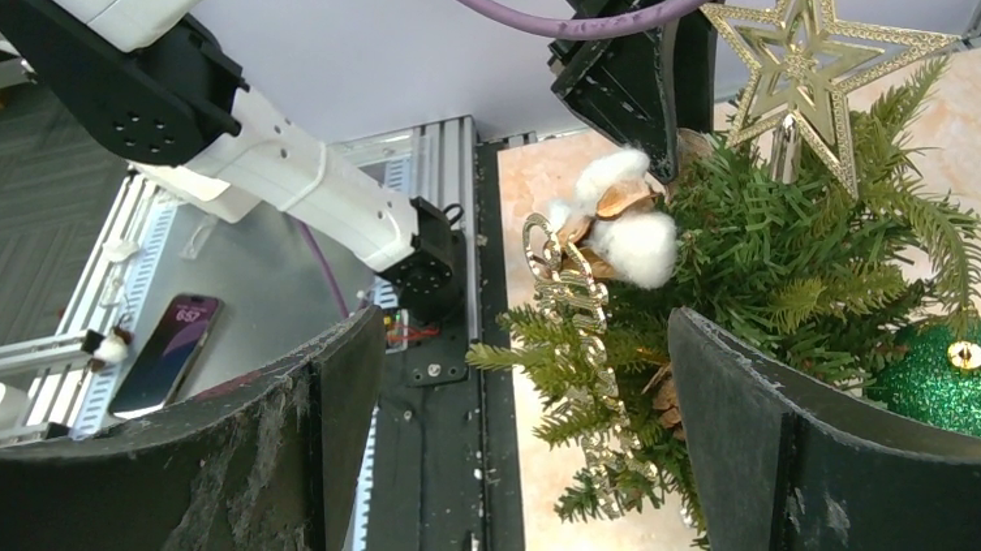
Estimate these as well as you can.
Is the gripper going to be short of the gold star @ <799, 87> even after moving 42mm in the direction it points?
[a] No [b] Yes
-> b
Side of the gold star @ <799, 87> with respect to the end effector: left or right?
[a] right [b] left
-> a
